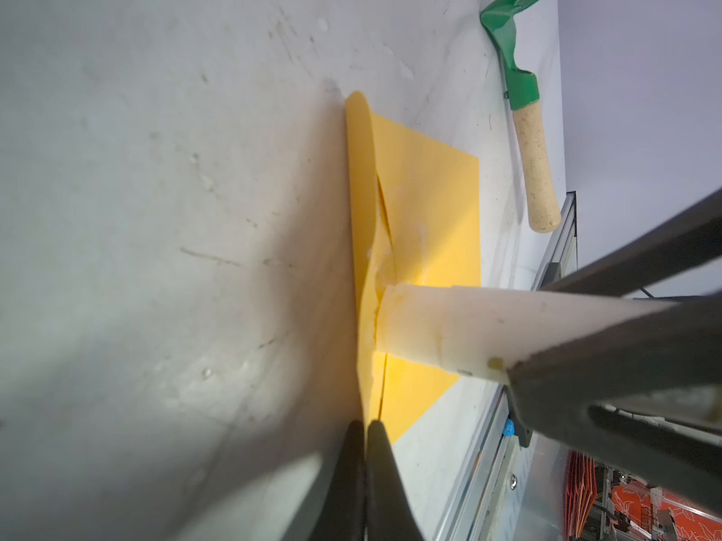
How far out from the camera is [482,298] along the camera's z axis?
84 millimetres

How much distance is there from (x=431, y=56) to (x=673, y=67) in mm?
458

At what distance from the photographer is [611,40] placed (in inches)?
15.06

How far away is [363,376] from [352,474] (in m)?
0.030

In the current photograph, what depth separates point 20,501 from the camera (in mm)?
45

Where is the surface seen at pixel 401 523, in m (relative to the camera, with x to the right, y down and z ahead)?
(0.008, 0.047, 0.060)

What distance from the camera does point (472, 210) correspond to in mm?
165

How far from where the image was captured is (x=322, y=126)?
0.083 m

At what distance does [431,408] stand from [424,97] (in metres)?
0.128

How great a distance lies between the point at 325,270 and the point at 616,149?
541mm

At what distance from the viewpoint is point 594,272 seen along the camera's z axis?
82 mm

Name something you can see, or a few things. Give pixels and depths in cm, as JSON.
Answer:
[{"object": "rake", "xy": [534, 164], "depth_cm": 21.3}]

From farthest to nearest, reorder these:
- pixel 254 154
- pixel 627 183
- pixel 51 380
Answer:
pixel 627 183, pixel 254 154, pixel 51 380

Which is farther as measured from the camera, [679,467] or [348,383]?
[348,383]

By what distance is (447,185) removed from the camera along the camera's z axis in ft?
0.461

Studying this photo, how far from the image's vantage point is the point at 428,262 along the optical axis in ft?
0.420

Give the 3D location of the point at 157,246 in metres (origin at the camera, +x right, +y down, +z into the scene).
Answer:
(-0.037, -0.004, 0.056)

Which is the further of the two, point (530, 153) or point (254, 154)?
point (530, 153)
